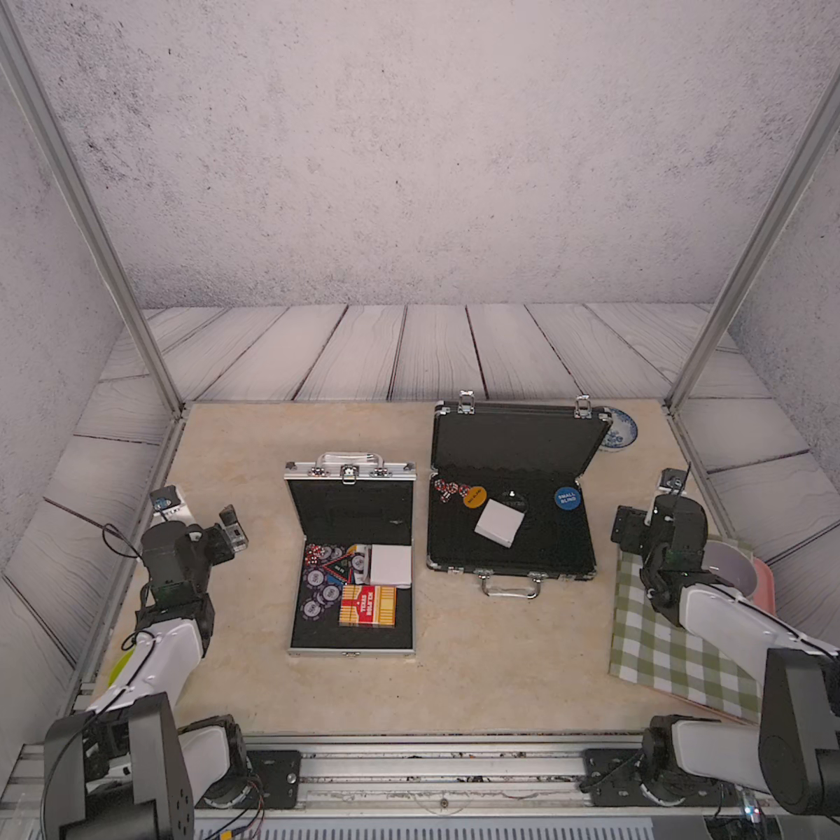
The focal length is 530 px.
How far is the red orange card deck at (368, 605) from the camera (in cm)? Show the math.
Endpoints: (339, 605), (396, 605)
Actual size ≈ 9.4 cm
Size in pixels = 396 − 339 = 57 px
Depth = focal length × actual size ÷ size in pixels = 530 × 9.4 ÷ 57 = 87.4 cm
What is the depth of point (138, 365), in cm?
112.7
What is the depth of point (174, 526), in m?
0.694
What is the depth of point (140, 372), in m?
1.132
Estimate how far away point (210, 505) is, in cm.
105.8
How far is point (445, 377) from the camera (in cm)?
121.7
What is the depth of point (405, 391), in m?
1.254
